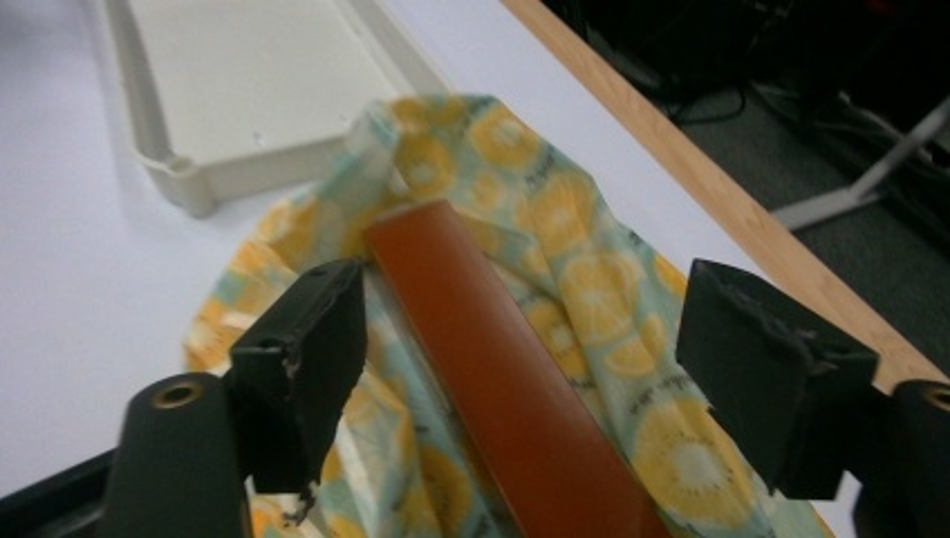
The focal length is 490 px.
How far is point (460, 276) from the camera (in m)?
0.23
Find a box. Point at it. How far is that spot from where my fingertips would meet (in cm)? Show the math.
Where the fingertips would meet: pixel (512, 297), depth ≈ 11.2 cm
Box: pixel (505, 382), depth ≈ 20.5 cm
Ahead = object depth - fingertip depth = 20.5 - 11.2 = 9.3 cm
Right of the fingertips ≈ 0.4 cm
Down from the fingertips ≈ 4.1 cm
Straight-line distance = √(ahead² + right² + down²) = √(9.3² + 0.4² + 4.1²) = 10.2 cm
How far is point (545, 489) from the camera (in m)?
0.18
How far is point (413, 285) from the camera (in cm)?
22.7
